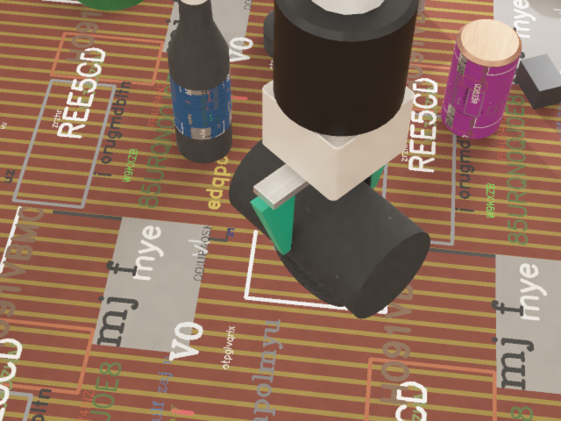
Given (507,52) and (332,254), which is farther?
(507,52)

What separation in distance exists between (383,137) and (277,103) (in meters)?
0.06

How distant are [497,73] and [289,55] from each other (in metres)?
0.59

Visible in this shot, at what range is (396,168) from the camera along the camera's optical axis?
1.12 metres

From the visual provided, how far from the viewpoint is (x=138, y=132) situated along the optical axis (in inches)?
45.01

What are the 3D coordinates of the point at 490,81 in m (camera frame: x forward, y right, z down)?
(1.063, 0.211, -0.130)

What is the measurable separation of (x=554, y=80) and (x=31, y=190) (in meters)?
0.57

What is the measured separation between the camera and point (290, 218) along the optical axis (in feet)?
1.98

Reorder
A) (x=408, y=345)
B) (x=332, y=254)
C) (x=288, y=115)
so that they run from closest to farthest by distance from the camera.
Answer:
(x=288, y=115) < (x=332, y=254) < (x=408, y=345)

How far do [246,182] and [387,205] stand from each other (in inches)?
3.42

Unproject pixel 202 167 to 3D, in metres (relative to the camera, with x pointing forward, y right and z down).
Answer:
(1.118, -0.082, -0.046)

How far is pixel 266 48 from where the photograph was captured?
1.20m

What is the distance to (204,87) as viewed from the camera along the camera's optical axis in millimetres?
1023

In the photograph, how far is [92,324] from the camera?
100.7 cm

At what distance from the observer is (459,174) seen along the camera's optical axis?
3.663 feet

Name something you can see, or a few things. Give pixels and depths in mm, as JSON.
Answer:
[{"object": "mug", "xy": [339, 239], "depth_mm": 609}, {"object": "can", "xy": [480, 78], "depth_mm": 1062}]

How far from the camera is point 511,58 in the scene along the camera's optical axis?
3.445 feet

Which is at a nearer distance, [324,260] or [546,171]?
[324,260]
